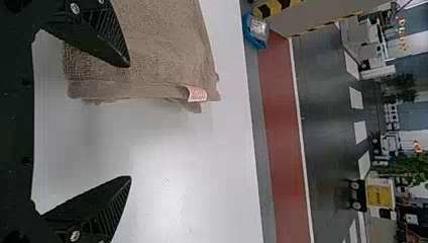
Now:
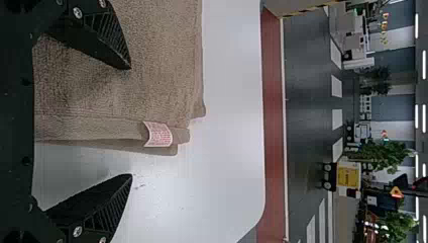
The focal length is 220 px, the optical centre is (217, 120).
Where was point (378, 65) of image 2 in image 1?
[400, 71]
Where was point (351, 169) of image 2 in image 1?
[382, 187]
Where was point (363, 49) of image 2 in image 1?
[381, 57]
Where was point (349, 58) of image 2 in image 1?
[367, 67]
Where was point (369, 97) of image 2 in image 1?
[394, 106]
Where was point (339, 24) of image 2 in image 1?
[352, 36]
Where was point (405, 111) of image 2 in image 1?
out of view
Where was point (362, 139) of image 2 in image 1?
[392, 151]
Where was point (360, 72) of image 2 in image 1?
[381, 80]
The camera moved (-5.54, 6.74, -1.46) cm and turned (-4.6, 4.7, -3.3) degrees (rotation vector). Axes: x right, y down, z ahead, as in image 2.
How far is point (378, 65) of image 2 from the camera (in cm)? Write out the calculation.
Same point in image 1: (400, 71)
Lens distortion: small
Without the rotation = (400, 71) rotated by (4.6, -4.7, 3.3) degrees = (377, 66)
Disparity in x = 377 - 378 = -1 px, too small to triangulate
Estimated depth: about 1159.0 cm
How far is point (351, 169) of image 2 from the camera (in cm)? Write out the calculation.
Same point in image 1: (382, 187)
Lens distortion: small
Without the rotation = (382, 187) rotated by (4.6, -4.7, 3.3) degrees = (349, 173)
Disparity in y = 173 - 169 = 4 px, too small to triangulate
Estimated depth: about 436.2 cm
